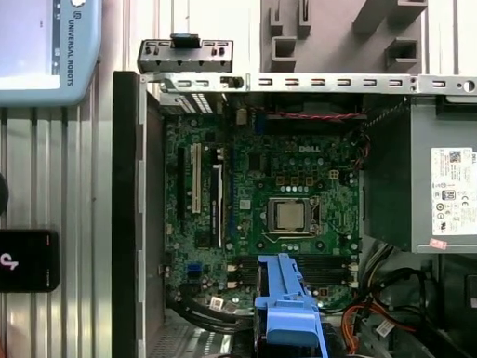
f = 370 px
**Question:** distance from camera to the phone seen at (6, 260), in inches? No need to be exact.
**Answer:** 18 inches

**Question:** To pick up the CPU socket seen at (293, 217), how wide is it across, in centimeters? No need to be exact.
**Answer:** 7 centimeters

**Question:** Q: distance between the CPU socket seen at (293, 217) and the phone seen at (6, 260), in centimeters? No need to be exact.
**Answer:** 37 centimeters

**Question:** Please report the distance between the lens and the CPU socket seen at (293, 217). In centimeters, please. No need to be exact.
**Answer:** 46 centimeters

